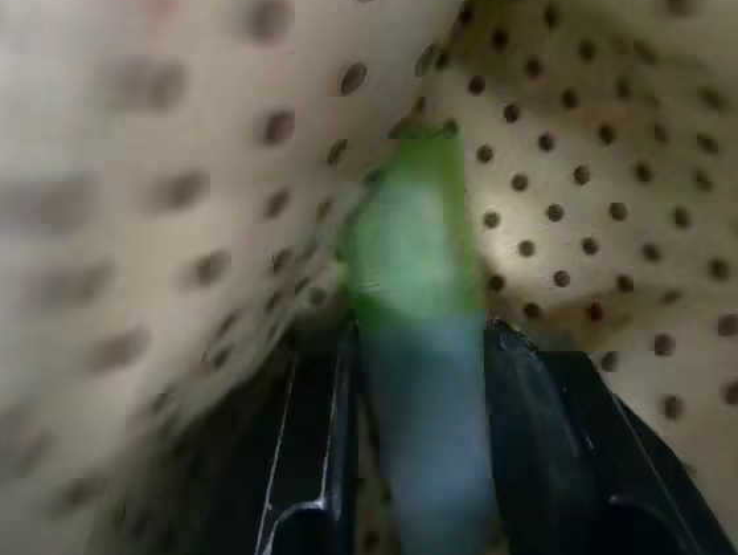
- Depth comparison between point (302, 376) and point (616, 236): which is farther?
- point (616, 236)
- Find the real distance, not the image one, between the bright green marker at (408, 233) and point (511, 248).
- 2.7 cm
- which is nearer, point (611, 429) or the bright green marker at (408, 233)
- point (611, 429)
- how far between point (611, 429) and point (665, 356)
- 4.0 cm
- what is distance of point (524, 256) to the camera
- 10.8 cm
